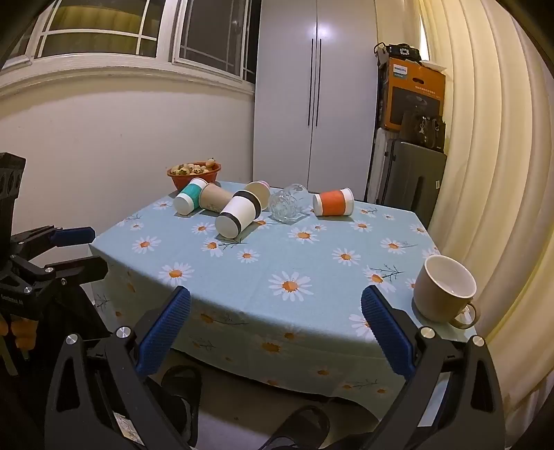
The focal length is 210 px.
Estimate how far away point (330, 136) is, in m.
1.558
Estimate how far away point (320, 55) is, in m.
1.242
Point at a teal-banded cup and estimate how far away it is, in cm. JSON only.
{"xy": [188, 200], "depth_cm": 48.6}
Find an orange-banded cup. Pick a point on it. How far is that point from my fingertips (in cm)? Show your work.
Where the fingertips would meet: pixel (276, 288), depth ≈ 12.9 cm
Orange-banded cup: pixel (333, 202), depth ≈ 49.9 cm
Ahead = object depth - fingertip depth = 49.9 - 12.9 = 37.0 cm
Right of the fingertips ≈ 14.3 cm
Down from the fingertips ≈ -10.3 cm
Total distance = √(ahead² + right² + down²) = √(37.0² + 14.3² + (-10.3)²) = 41.0 cm
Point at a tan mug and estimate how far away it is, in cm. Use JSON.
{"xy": [443, 294], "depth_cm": 19.9}
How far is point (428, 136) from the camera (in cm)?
92.6
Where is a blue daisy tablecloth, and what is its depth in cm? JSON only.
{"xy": [311, 256], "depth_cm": 38.1}
